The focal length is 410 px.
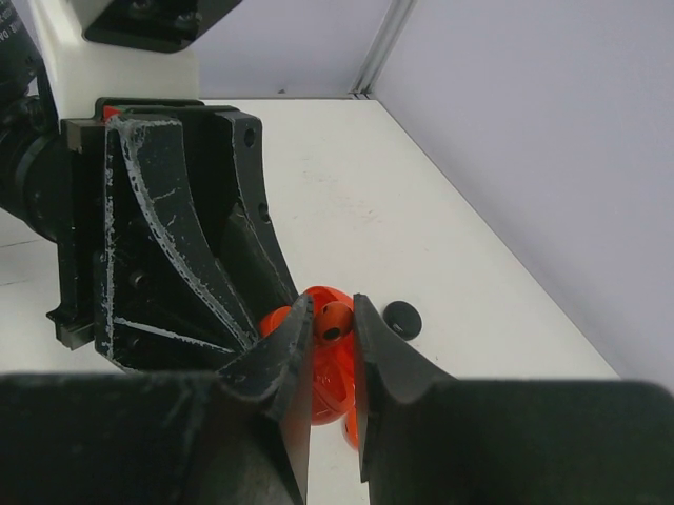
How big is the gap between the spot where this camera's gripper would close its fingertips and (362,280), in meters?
0.366

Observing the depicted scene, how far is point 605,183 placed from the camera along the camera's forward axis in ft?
1.899

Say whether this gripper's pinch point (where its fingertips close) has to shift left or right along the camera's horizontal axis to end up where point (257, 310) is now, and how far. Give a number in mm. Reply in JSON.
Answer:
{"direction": "left", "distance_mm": 34}

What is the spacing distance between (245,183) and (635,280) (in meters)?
0.618

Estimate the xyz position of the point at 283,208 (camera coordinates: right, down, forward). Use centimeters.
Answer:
(-7.1, -6.1, 53.5)

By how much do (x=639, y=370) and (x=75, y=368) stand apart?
71.7 centimetres

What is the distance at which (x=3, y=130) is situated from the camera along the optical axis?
17.4cm

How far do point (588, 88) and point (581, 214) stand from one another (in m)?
0.177

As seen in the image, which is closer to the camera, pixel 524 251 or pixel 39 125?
pixel 39 125

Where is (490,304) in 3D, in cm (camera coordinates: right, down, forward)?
(21.6, 7.0, 58.4)

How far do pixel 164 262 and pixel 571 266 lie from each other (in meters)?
0.649

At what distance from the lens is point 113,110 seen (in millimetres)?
134

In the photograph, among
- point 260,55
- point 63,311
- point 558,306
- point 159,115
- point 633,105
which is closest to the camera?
point 159,115

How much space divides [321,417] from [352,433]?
0.789ft

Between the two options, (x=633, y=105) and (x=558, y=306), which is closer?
(x=633, y=105)

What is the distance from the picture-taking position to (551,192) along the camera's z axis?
63.7 cm

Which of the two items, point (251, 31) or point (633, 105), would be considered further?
point (251, 31)

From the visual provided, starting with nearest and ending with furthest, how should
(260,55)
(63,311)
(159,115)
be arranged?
(159,115) < (63,311) < (260,55)

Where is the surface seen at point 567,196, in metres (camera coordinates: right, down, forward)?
(0.349, -0.091, 0.622)

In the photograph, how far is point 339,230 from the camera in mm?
552

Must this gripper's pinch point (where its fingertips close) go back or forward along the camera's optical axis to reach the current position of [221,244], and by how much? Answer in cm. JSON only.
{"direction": "forward", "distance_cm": 3.0}

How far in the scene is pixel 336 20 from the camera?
722 mm

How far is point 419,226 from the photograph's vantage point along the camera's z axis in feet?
2.065

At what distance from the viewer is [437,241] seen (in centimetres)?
62.4

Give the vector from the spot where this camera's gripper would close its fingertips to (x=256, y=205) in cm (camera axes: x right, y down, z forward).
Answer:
(-3.5, -3.9, 3.0)

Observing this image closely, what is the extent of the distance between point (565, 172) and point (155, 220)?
63.9 cm

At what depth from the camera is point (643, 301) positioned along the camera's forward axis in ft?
1.892
